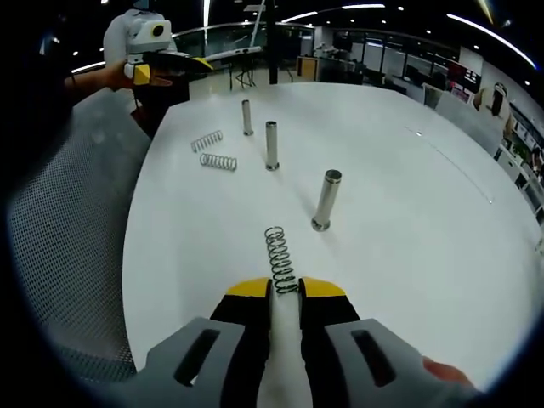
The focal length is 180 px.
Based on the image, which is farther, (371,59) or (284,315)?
(371,59)

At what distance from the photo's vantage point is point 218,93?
20.93 inches

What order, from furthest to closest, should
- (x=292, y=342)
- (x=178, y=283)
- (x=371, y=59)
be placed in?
(x=371, y=59) → (x=178, y=283) → (x=292, y=342)

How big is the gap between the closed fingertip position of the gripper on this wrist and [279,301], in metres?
0.016

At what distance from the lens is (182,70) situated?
211mm

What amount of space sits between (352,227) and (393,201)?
0.070 meters

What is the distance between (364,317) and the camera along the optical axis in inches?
3.88

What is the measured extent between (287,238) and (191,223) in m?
0.093

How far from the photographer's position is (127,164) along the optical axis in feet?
0.724

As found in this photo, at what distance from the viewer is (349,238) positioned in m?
0.146

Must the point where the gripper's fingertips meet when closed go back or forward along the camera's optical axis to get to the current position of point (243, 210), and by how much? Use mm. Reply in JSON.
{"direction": "forward", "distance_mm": 44}

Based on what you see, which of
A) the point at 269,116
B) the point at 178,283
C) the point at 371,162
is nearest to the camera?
the point at 178,283

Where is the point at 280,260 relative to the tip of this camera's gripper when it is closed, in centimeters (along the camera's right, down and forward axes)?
(-0.4, -1.7, 0.8)

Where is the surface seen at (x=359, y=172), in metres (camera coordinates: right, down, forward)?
(0.099, -0.036, 0.208)

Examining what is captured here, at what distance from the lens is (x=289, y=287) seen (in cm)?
11.9

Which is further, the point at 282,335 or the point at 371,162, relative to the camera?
the point at 371,162

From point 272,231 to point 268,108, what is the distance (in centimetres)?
32.9

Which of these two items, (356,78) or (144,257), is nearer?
(144,257)

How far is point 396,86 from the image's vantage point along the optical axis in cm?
291.3

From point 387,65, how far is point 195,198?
547.5 centimetres

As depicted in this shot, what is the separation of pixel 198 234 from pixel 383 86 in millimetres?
4911

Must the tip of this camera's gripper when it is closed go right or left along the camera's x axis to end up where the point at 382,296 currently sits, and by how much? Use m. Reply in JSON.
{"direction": "right", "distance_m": 0.075}

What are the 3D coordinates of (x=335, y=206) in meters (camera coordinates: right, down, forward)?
(0.054, 0.005, 0.171)

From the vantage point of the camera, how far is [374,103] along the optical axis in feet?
1.541

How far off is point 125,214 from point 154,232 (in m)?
0.097

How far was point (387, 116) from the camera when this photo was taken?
0.383 m

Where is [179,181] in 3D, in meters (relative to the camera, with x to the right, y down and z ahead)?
(-0.127, -0.026, 0.204)
